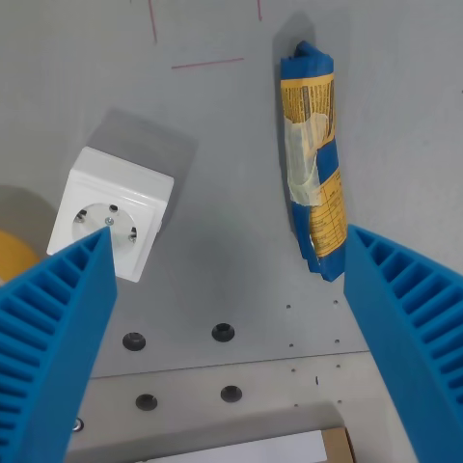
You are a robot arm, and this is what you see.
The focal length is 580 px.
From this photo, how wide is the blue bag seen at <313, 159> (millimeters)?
35 millimeters
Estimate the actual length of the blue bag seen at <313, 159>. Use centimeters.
15 centimeters
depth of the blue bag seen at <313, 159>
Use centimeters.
36 centimeters
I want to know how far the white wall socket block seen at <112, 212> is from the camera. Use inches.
15 inches
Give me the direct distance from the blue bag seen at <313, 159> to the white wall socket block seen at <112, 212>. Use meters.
0.13 meters
